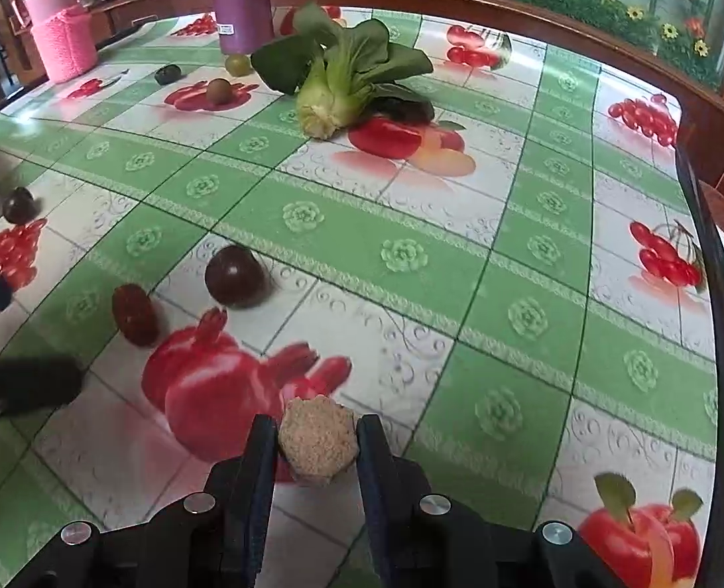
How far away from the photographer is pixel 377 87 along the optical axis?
263 mm

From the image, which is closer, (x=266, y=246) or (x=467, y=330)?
(x=467, y=330)

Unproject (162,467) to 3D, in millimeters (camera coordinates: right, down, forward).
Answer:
(-73, 64, 128)

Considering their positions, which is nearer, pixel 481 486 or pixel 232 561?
pixel 232 561

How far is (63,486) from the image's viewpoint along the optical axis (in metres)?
0.12

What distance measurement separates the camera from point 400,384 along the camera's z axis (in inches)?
6.16

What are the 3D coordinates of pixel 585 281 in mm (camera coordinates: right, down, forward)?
(121, -8, 198)

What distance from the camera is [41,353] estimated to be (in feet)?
0.49

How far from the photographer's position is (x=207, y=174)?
0.23 metres

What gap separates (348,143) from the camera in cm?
26.0

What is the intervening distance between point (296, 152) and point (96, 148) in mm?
169

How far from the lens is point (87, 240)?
0.646 feet

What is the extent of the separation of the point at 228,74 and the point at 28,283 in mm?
275

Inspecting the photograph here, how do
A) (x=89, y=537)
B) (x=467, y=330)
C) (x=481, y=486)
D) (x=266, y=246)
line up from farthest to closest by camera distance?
(x=266, y=246) > (x=467, y=330) > (x=481, y=486) > (x=89, y=537)

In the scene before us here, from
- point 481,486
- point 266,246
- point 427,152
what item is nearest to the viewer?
point 481,486

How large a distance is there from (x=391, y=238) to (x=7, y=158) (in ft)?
1.24

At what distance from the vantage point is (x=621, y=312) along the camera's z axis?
18.6cm

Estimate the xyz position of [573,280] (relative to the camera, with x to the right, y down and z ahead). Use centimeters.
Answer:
(11.3, -0.9, 19.7)

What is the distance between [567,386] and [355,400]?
9.3 centimetres

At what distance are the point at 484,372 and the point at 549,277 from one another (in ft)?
0.23

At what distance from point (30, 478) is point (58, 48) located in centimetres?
52.7

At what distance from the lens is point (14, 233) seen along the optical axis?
0.20 metres

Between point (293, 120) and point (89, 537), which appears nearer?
point (89, 537)
